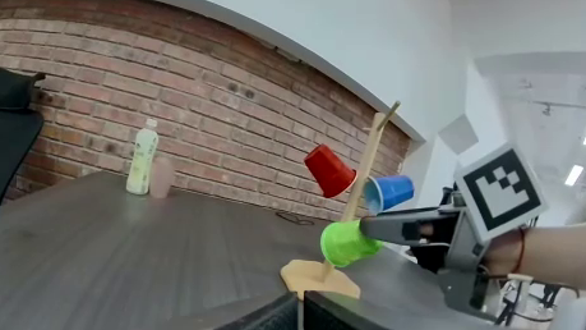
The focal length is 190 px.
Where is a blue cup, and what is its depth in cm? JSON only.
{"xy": [384, 193], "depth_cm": 30.2}
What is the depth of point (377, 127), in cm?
31.1
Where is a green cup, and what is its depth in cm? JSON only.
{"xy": [344, 244], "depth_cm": 24.9}
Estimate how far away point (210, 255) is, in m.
0.34
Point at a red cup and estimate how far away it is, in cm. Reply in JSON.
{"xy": [324, 164], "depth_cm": 30.5}
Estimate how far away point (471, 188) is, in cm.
13.1
